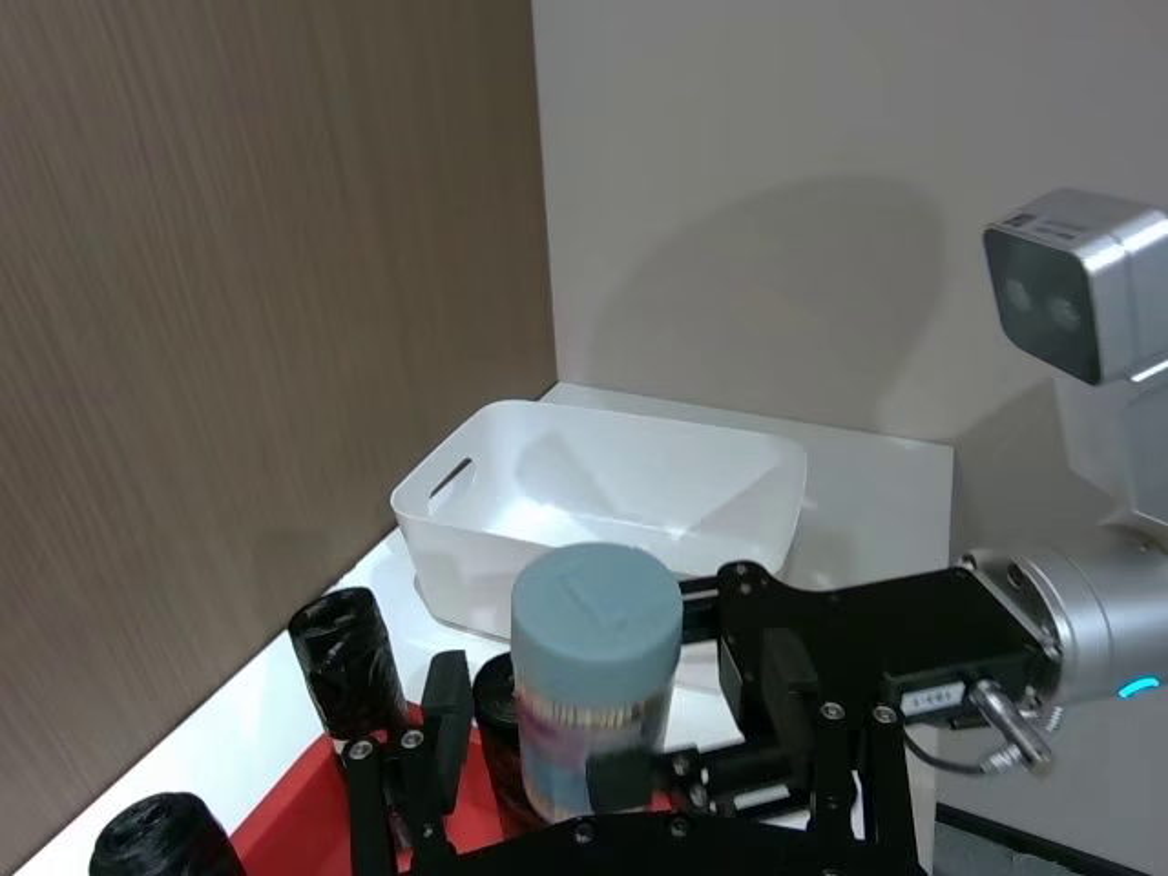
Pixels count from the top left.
The physical width of the grey-blue lid comes out to 0.046 meters.
Between the grey-blue lid and the black roll at (168,834), the nearer to the camera turns out to be the grey-blue lid.
